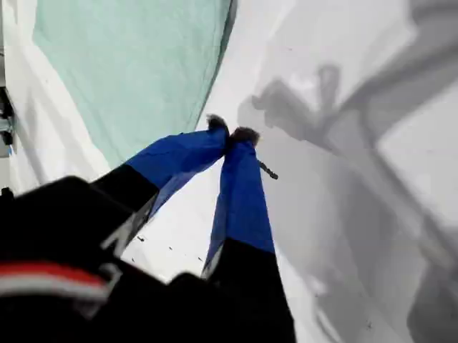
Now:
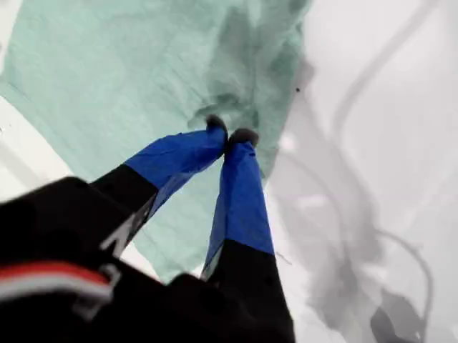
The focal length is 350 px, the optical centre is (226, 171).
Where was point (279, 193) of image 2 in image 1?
[242, 99]
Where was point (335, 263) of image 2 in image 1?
[342, 230]
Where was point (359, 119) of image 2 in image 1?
out of view
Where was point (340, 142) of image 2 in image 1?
out of view
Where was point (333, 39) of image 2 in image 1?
out of view
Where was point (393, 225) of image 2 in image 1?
[446, 124]
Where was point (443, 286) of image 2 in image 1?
out of view
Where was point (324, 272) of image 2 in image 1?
[324, 248]
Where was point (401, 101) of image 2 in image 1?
out of view
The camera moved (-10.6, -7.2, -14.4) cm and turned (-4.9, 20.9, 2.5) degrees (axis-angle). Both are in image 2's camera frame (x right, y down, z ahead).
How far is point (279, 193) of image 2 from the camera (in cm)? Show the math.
In image 1: (242, 99)
Lens distortion: small
With the camera's turn undone = (242, 99) rotated by (4.9, -20.9, -2.5) degrees = (105, 64)
Parallax in x = 105 - 279 = -174 px
Pixels from centre = 105 - 226 = -121 px
Depth = (focal length * move right - pixels from centre * move ahead) / parallax = (350 * (-10.6) - (-121) * (-14.4)) / (-174) = (-3710 - 1742.4) / (-174) = -5452.4 / (-174) = 31.3 cm
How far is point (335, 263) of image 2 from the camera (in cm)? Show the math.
In image 1: (342, 230)
Lens distortion: small
With the camera's turn undone = (342, 230) rotated by (4.9, -20.9, -2.5) degrees = (211, 195)
Parallax in x = 211 - 335 = -124 px
Pixels from centre = 211 - 226 = -15 px
Depth = (focal length * move right - pixels from centre * move ahead) / parallax = (350 * (-10.6) - (-15) * (-14.4)) / (-124) = (-3710 - 216) / (-124) = -3926 / (-124) = 31.7 cm
